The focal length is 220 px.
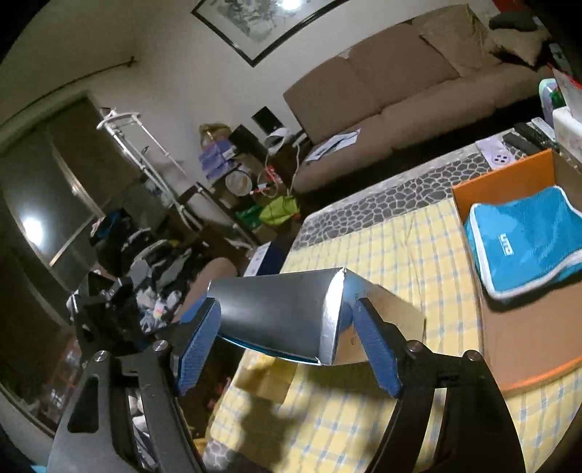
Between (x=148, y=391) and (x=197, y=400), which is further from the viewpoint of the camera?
(x=197, y=400)

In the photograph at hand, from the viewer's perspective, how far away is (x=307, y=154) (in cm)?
145.4

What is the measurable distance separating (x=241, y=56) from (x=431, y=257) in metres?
2.032

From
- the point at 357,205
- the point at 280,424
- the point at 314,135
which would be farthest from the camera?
the point at 314,135

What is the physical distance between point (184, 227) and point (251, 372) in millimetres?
1117

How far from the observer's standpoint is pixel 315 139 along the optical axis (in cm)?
156.6

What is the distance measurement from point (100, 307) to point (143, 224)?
58.12 inches

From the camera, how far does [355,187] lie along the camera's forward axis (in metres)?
1.118

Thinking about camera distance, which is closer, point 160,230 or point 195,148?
point 160,230

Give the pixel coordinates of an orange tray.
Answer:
(506, 175)

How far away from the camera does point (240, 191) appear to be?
181.1 cm

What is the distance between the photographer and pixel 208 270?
102.5 cm

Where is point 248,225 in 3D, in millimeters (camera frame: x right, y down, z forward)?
(-307, -133, 1833)

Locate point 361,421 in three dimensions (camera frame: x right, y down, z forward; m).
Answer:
(0.099, 0.235, 0.209)

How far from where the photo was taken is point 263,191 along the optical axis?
148.6 cm

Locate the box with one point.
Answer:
[276,313]

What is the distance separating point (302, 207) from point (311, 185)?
23.0cm

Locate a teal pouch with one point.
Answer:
(524,244)

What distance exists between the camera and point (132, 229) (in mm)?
1044

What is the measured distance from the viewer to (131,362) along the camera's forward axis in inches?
2.47
